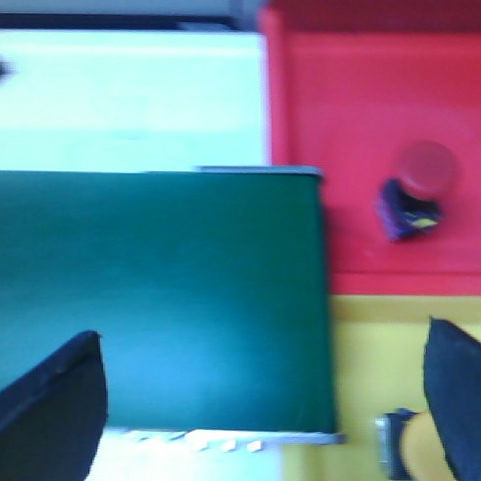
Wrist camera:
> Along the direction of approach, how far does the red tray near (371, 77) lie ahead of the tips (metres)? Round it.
Approximately 0.34 m.
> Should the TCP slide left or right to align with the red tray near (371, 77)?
Right.
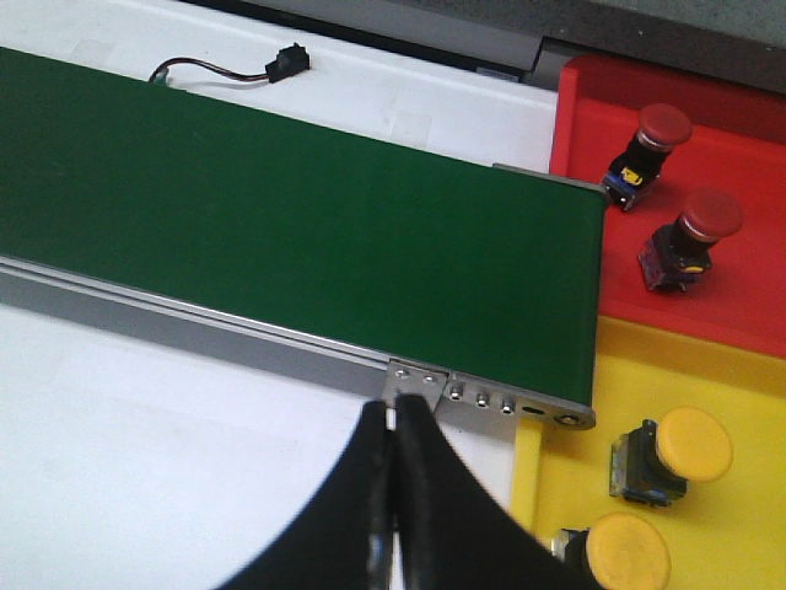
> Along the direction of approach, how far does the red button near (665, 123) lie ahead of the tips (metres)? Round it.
Approximately 0.34 m.
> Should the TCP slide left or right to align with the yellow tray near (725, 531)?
Right.
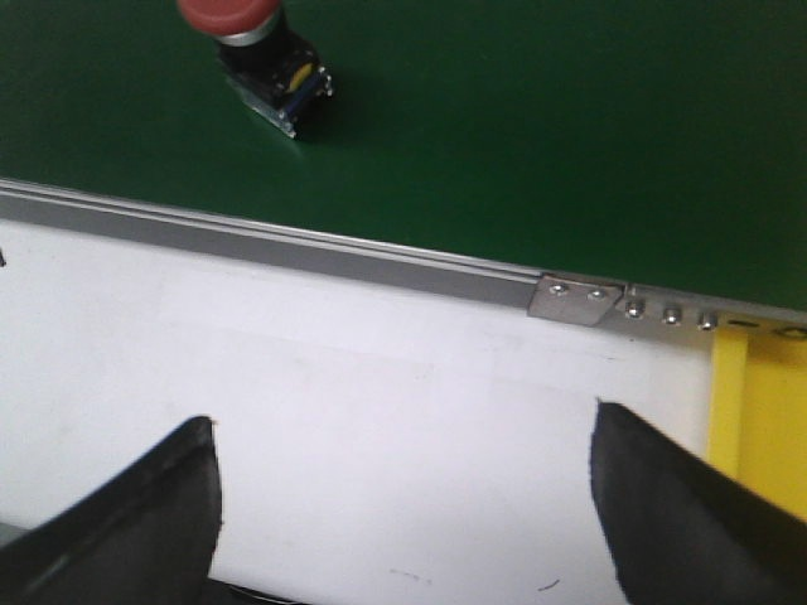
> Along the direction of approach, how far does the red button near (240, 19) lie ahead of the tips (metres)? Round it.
Approximately 0.14 m.
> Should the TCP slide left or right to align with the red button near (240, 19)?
Left.
